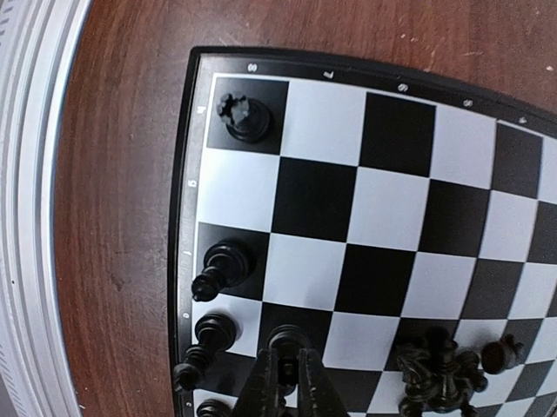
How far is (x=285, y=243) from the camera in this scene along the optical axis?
0.121m

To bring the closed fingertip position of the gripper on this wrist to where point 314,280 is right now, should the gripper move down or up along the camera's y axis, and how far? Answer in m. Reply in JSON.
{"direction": "up", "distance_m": 0.023}

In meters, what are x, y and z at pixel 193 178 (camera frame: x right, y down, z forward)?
(-0.038, -0.012, 0.122)

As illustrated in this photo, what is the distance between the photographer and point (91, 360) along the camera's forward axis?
0.163m

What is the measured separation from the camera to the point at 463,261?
0.115 m

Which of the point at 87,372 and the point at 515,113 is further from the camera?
the point at 87,372

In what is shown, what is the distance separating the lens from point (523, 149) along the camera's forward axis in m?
0.106

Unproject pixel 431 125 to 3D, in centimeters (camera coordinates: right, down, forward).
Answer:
(6.2, -3.4, 11.0)

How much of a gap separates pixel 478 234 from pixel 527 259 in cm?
3.8

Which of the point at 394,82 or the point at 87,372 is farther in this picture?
the point at 87,372

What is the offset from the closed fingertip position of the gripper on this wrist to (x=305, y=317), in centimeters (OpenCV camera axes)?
(0.9, -0.5, 3.2)

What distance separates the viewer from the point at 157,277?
0.147 meters

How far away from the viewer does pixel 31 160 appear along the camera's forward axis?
14.7 centimetres

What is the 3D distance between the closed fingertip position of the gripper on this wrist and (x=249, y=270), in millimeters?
44

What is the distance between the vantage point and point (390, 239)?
0.117 metres

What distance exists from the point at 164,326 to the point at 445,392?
155 millimetres

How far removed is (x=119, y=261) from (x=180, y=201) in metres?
0.064

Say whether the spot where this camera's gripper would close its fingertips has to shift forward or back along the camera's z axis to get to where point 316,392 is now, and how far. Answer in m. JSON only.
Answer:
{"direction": "back", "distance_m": 0.026}

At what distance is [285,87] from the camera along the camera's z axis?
11.4cm

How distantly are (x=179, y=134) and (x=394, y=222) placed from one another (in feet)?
0.325

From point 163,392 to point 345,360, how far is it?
125mm

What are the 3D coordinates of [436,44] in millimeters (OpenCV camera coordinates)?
(77, -81, 119)

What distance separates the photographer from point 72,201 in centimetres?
14.8

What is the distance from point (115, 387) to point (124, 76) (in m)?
0.209

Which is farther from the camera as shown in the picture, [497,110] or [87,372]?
[87,372]
